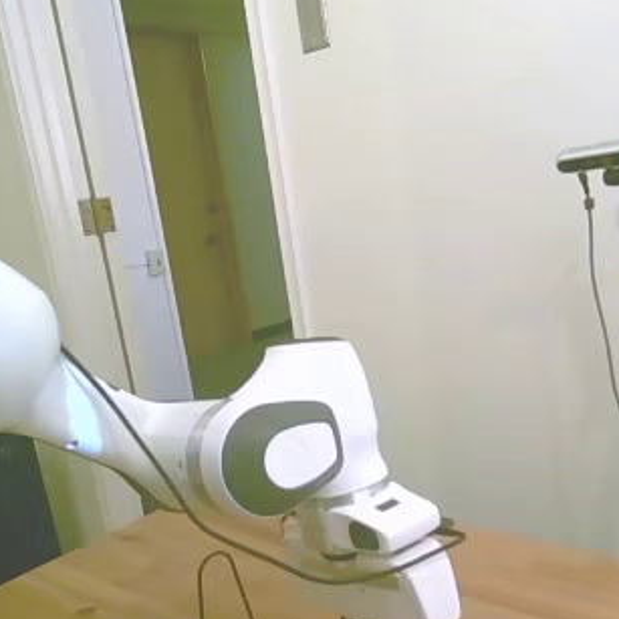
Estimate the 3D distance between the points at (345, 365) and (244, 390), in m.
0.087
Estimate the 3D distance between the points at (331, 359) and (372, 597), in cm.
20.6
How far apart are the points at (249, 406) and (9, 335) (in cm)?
18.8
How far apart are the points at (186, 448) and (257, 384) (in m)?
0.073
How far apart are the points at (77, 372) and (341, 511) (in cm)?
23.5
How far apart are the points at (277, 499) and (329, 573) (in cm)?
15.8
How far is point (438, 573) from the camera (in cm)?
63.6
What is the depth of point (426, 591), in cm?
62.5
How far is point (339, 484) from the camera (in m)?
0.656
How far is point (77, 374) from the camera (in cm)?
61.0
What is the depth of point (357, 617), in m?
0.719
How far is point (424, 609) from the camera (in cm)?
62.5
